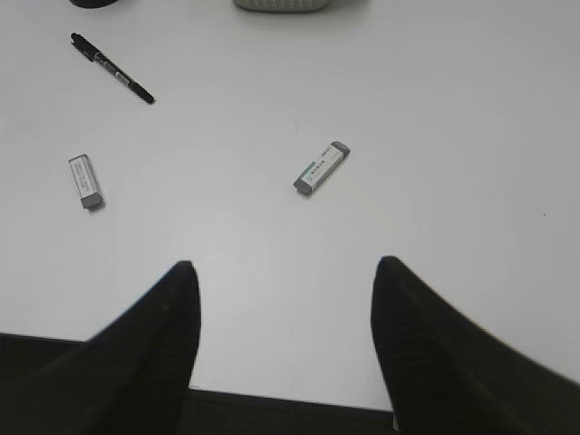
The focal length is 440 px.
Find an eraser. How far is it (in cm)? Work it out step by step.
Pixel: (337, 151)
Opposite edges: (298, 191), (343, 144)
Apparent size = √((343 - 298)² + (191 - 144)²) = 65 px
Actual size ≈ 6.0 cm
Depth = focal length · actual size / apparent size = 440 · 6.0 / 65 = 40.6 cm
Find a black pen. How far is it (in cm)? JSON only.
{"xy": [83, 45], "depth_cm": 48.2}
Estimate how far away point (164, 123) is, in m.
0.433
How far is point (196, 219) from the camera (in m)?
0.381
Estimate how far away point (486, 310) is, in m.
0.329
